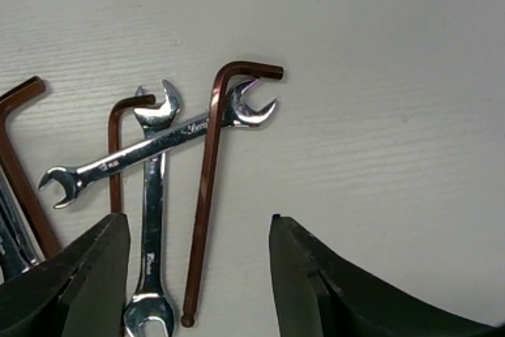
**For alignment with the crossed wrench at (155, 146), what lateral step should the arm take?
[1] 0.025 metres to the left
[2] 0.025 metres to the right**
1

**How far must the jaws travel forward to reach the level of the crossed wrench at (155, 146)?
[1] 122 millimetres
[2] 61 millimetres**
1

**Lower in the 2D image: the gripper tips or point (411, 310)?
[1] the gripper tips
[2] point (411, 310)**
2

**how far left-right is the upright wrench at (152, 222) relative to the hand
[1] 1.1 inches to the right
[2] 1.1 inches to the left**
2

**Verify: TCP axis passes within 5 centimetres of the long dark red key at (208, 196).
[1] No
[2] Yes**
1

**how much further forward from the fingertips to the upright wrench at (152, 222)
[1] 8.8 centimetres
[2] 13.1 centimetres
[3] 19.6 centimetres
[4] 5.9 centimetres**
1

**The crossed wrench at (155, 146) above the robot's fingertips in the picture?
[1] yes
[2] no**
1

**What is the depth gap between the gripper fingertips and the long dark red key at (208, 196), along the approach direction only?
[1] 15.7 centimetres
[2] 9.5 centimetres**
2

